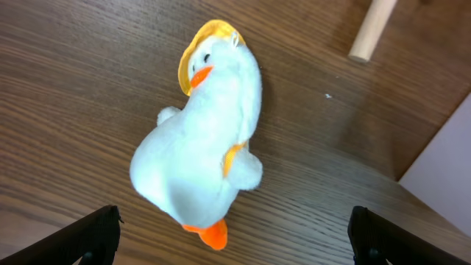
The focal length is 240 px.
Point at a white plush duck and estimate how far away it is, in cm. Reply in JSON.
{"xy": [193, 163], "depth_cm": 13.6}
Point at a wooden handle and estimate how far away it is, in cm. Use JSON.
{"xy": [372, 26], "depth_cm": 16.7}
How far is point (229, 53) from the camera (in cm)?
14.0
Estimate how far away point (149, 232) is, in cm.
23.5
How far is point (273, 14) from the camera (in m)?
0.176
